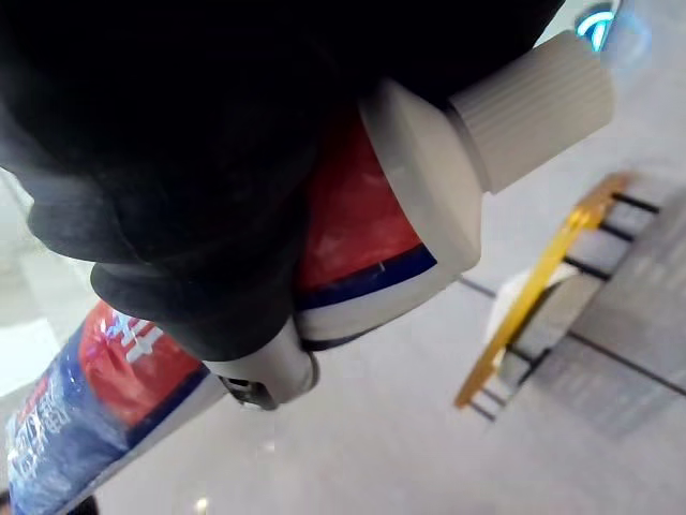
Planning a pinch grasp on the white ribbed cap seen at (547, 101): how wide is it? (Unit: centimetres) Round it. Around 2 centimetres, I'd say.
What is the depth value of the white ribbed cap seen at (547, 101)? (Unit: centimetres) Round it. The depth is 7 centimetres.
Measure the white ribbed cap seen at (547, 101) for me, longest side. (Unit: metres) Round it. Around 0.03 metres long.
